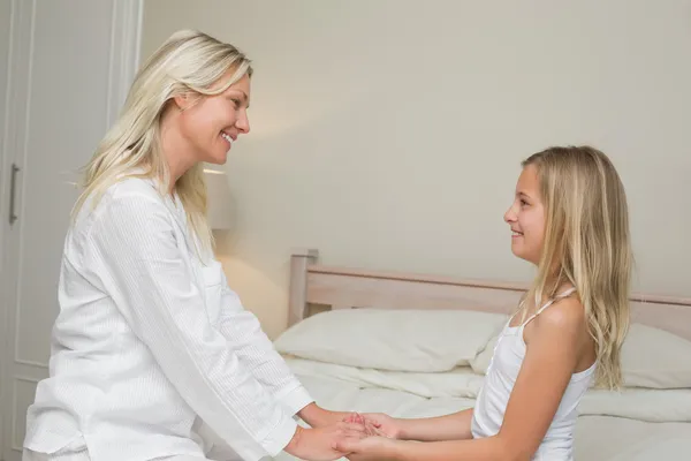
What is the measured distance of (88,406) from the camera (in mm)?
1241

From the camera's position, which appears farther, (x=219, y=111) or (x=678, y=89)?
(x=678, y=89)

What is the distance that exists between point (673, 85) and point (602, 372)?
168 centimetres

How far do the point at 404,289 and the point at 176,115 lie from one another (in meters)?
1.67

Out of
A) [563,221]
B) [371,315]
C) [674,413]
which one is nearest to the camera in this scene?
[563,221]

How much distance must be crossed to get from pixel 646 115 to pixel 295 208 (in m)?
1.40

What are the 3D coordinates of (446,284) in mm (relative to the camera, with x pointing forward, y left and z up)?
(2900, -364, -193)

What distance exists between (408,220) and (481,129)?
45 cm

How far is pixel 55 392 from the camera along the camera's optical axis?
1.26 metres

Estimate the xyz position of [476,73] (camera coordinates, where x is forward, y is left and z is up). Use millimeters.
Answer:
(3023, -492, 592)

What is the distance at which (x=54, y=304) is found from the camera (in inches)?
116

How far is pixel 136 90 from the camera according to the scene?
1.41 metres

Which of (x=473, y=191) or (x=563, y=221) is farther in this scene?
(x=473, y=191)

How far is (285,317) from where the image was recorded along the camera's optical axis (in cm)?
333

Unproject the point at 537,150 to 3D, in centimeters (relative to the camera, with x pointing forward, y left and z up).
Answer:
(292, -70, 29)

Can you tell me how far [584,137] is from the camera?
9.33 feet

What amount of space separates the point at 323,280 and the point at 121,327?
187 centimetres

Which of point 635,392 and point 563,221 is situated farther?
point 635,392

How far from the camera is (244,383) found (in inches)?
51.6

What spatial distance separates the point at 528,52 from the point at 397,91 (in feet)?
1.71

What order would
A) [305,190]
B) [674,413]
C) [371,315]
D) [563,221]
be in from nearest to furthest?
[563,221] < [674,413] < [371,315] < [305,190]

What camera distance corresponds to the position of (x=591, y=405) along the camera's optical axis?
7.29ft

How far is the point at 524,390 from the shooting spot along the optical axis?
1.25m
